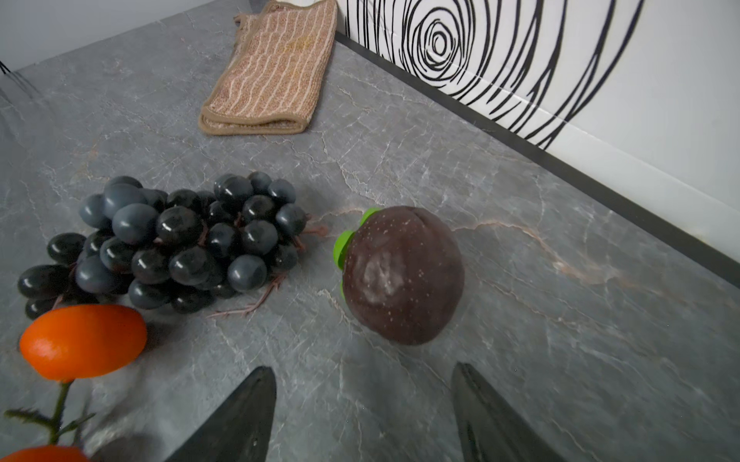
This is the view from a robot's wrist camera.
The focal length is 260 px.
Before approaching the dark-brown round plastic fruit seen at (401, 276), how far must I move horizontally and vertically to be lined up?
(a) 1.7 centimetres to the right and 2.4 centimetres down
(b) 1.7 centimetres to the right and 2.4 centimetres up
b
Along the approach axis only, how far from the fingertips to the dark-brown round plastic fruit seen at (401, 276)?
(a) 16.9 centimetres
(b) 8.8 centimetres
(c) 4.5 centimetres
(d) 2.3 centimetres
d
